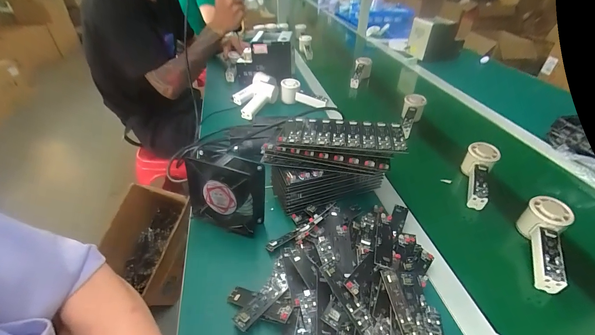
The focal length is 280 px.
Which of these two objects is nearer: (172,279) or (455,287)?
(455,287)

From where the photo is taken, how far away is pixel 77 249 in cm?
32.0

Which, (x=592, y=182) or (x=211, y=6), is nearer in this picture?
(x=592, y=182)

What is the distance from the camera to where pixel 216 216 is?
481mm

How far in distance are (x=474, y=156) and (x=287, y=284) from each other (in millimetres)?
459

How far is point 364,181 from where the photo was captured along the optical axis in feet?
1.744

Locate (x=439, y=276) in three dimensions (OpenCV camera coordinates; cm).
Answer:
(20.8, 15.9, 41.2)

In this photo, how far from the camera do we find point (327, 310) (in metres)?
0.334

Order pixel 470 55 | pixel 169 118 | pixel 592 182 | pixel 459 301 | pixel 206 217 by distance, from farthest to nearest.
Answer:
pixel 470 55, pixel 169 118, pixel 592 182, pixel 206 217, pixel 459 301

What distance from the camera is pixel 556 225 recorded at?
1.437 ft

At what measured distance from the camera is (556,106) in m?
1.180

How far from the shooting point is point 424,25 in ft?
3.888

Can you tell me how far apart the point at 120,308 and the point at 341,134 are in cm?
38.5

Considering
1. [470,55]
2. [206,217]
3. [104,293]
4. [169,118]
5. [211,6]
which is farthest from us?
[211,6]

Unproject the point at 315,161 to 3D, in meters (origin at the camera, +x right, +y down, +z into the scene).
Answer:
(0.031, -0.010, 0.478)

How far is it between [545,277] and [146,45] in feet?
4.152

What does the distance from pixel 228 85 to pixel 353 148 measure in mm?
685

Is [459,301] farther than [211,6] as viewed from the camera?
No

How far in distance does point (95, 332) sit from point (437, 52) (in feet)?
4.533

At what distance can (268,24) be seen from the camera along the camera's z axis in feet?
4.810

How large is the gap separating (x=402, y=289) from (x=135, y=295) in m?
0.323

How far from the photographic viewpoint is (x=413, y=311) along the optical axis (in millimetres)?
353

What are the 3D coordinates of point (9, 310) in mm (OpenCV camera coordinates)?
(-240, 120, 235)
